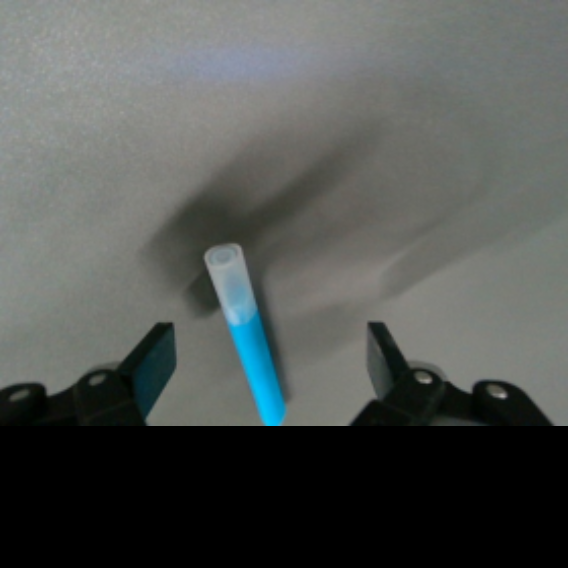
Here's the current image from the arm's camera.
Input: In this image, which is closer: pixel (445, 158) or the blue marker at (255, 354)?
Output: pixel (445, 158)
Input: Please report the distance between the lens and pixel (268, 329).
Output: 17.1 cm
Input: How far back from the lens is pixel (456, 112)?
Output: 12.3 cm
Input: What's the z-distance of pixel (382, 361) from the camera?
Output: 12.2 cm
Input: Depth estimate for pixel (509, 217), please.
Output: 15.3 cm
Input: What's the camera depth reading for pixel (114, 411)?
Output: 8.8 cm
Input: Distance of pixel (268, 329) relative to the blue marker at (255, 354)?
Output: 1.5 cm
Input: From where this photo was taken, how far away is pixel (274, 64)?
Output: 10.7 cm
